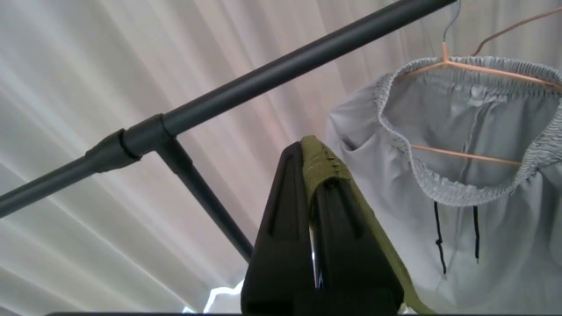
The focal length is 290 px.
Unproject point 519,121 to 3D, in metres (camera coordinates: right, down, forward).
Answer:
(0.246, -0.041, 0.289)

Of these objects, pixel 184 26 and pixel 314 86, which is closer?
pixel 184 26

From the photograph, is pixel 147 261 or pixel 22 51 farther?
pixel 147 261

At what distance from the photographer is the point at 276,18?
82.3 cm

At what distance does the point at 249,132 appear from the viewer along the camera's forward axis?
1006 mm

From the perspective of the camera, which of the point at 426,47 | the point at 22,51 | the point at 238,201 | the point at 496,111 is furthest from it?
the point at 238,201

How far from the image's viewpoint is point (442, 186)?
37.2cm

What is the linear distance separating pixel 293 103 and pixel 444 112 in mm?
669

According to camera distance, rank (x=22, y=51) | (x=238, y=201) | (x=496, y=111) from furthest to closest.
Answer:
(x=238, y=201) → (x=22, y=51) → (x=496, y=111)

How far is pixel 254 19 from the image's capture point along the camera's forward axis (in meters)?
0.811

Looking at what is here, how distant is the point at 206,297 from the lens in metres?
1.420

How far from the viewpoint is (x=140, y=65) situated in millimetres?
802

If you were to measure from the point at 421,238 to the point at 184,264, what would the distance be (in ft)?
3.560

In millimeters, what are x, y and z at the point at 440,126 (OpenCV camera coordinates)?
(210, -45, 369)

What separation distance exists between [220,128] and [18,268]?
941 mm

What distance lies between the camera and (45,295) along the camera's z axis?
3.811ft

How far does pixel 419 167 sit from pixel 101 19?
818mm

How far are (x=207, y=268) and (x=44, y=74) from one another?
38.41 inches

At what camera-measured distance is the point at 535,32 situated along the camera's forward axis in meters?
1.007

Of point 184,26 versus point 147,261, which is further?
point 147,261

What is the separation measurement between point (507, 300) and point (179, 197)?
0.966m

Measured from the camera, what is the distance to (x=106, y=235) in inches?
42.92

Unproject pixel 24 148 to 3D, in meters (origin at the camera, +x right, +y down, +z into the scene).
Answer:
(-0.772, -0.039, 0.853)
